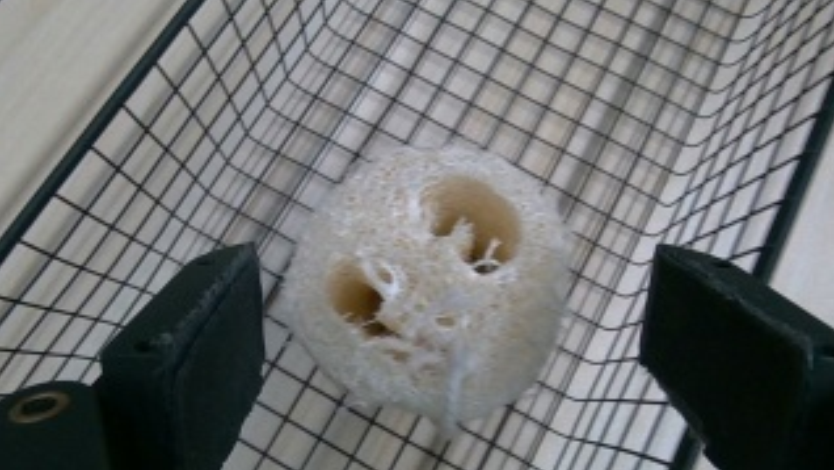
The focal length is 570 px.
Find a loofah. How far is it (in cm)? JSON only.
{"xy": [428, 279], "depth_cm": 11.7}
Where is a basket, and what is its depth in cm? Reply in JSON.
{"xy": [633, 56], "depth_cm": 22.5}
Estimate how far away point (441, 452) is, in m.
0.187
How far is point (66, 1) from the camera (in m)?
0.222
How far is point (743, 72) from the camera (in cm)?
22.2
